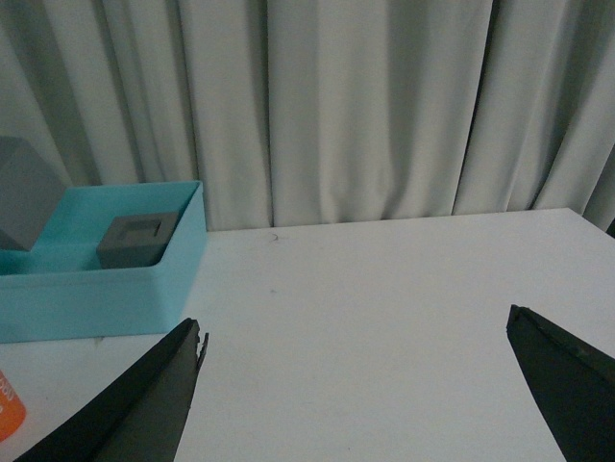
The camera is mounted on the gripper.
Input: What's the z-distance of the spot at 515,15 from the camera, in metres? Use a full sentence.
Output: Along the camera's viewing axis, the spot at 515,15 is 0.507 metres out.
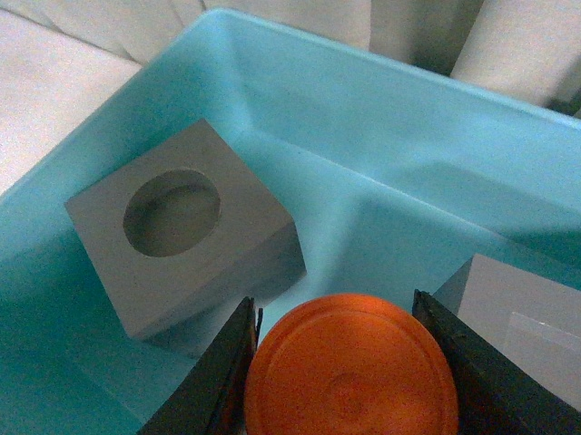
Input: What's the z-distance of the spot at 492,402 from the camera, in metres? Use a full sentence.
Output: Along the camera's viewing axis, the spot at 492,402 is 0.065 metres out.
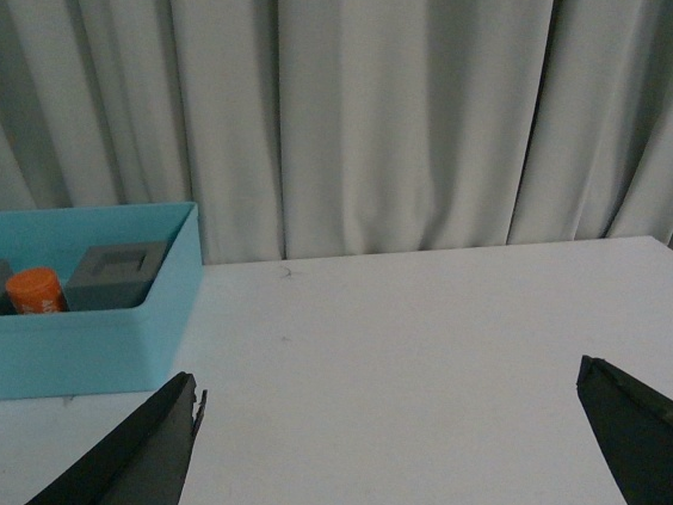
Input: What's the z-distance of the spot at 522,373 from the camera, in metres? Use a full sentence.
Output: Along the camera's viewing axis, the spot at 522,373 is 0.472 metres out.
